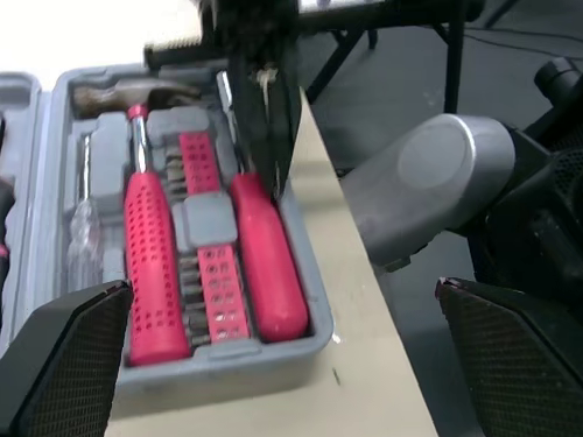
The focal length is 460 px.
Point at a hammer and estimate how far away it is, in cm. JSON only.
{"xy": [150, 266], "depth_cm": 20.5}
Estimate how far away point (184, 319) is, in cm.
19.9
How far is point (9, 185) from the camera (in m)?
0.232
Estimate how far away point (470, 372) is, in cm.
9.0
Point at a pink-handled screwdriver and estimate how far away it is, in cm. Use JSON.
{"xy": [264, 254], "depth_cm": 20.6}
